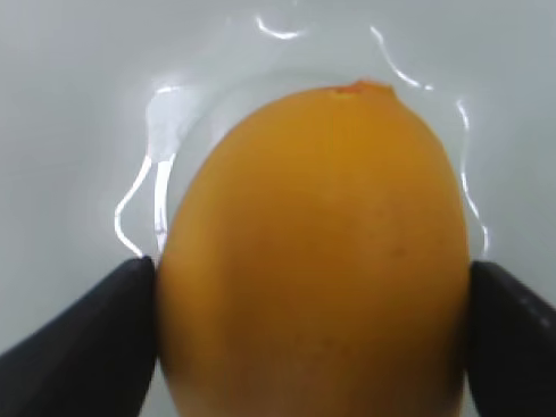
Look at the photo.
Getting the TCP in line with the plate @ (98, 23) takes 5.8 centimeters to the left and 5.3 centimeters up.
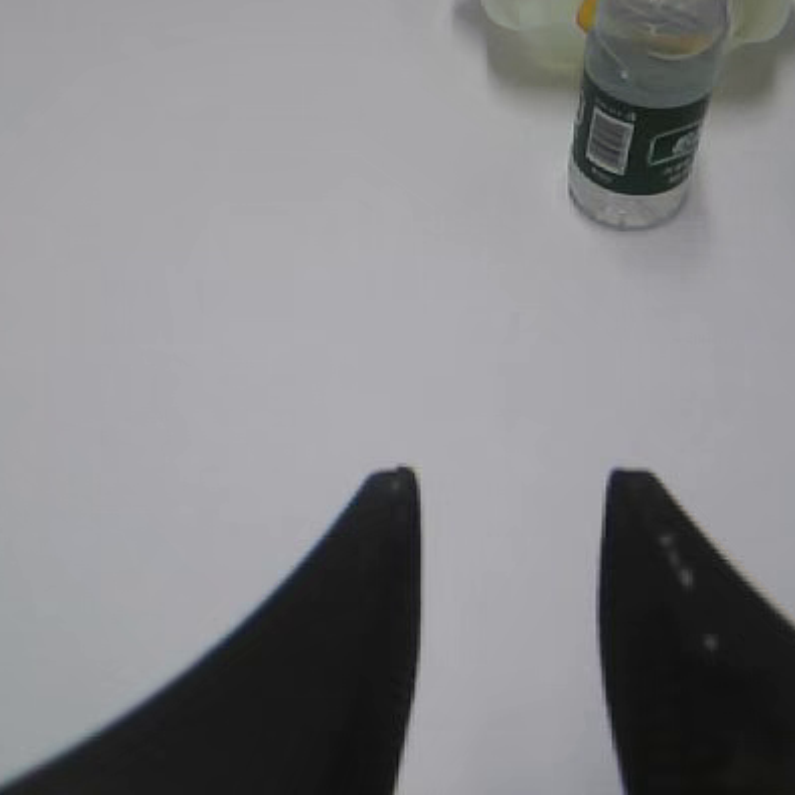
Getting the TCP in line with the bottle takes 6.3 centimeters to the right and 2.1 centimeters up.
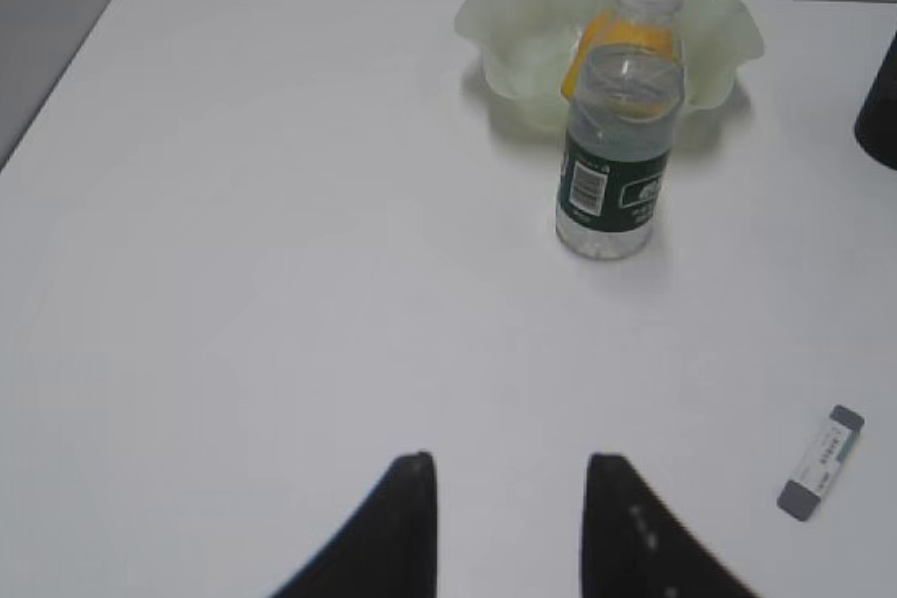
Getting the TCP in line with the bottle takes 6.3 centimeters to the right and 2.3 centimeters up.
